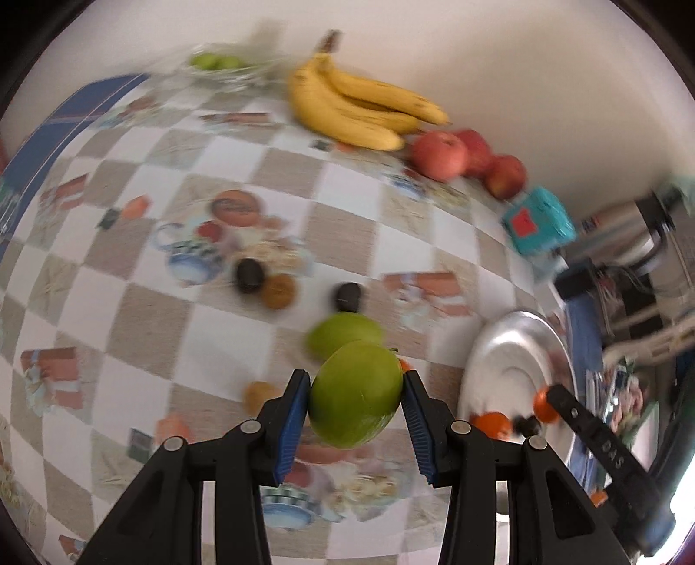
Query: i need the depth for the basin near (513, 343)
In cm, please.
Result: 26.7 centimetres from the camera.
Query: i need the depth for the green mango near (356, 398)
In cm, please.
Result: 9.7 centimetres from the camera.
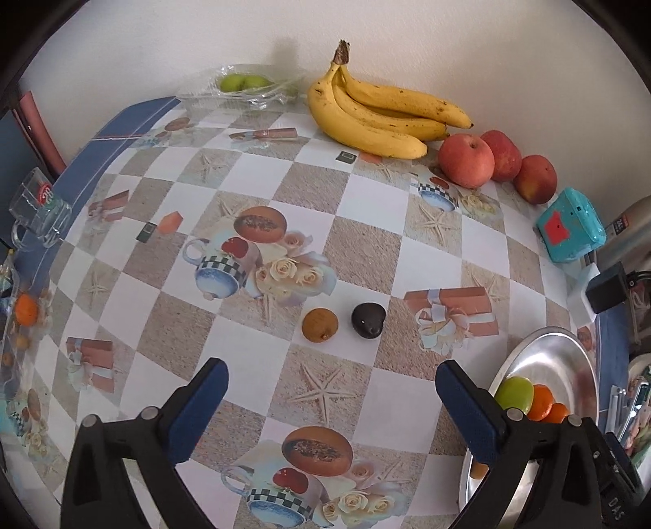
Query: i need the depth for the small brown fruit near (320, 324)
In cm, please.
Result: 17.1 centimetres from the camera.
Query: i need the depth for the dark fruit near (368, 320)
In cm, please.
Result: 17.8 centimetres from the camera.
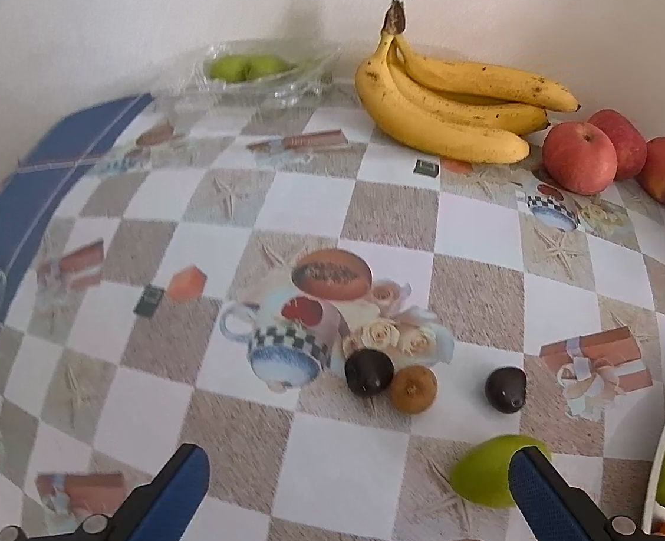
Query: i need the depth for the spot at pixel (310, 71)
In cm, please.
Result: 30.9 centimetres from the camera.
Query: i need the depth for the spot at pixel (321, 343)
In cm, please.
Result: 21.6 centimetres from the camera.
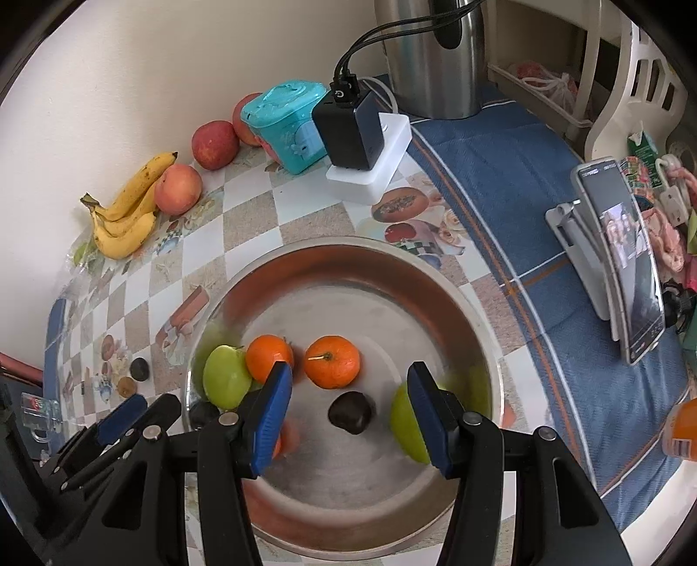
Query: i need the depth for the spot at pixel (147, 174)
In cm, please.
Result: 28.9 centimetres from the camera.
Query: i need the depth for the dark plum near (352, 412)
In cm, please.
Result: 15.8 centimetres from the camera.
